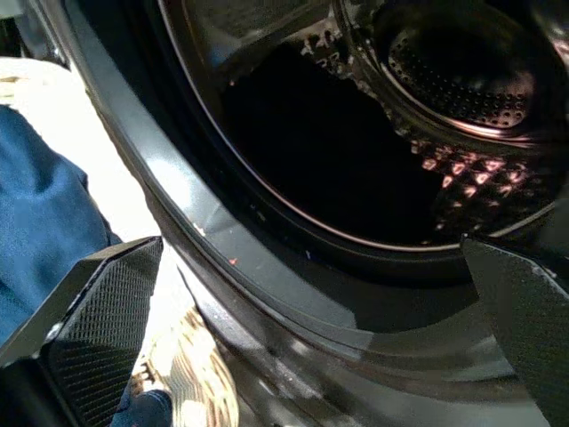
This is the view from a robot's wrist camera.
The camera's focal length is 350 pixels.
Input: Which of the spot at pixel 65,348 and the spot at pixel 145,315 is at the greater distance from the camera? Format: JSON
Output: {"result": "spot at pixel 145,315"}
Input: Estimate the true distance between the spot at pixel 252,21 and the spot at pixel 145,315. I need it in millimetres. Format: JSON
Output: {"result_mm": 396}
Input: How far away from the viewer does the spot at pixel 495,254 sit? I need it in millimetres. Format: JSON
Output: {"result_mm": 88}
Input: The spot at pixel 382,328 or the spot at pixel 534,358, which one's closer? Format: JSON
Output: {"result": "spot at pixel 534,358"}
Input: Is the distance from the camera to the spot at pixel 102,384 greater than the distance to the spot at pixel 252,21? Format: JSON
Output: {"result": false}
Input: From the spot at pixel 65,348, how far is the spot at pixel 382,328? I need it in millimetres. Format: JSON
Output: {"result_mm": 140}
